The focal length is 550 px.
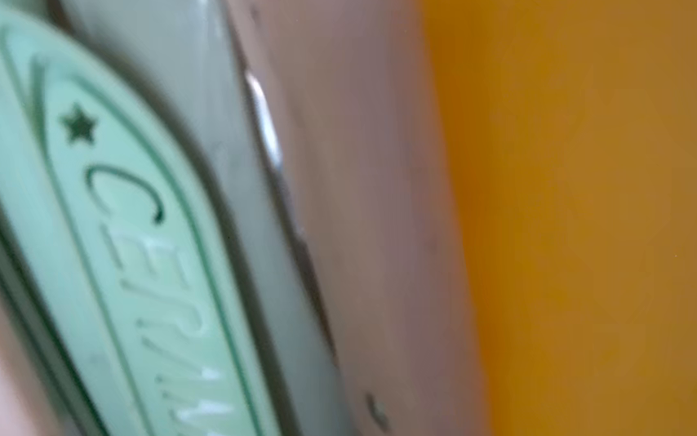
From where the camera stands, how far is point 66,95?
0.193 feet

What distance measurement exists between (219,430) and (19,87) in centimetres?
4.6

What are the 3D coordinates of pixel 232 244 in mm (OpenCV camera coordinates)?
(-15, 3, 69)

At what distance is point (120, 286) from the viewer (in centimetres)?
6.3

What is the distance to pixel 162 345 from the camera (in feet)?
0.214

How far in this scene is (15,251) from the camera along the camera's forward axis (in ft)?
0.207

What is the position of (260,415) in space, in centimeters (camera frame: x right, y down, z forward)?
(-1.2, 2.5, 7.0)

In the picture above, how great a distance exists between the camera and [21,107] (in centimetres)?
5.7

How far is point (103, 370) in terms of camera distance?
0.065 metres

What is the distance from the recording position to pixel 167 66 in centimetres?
6.5

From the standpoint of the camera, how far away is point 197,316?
6.6 cm
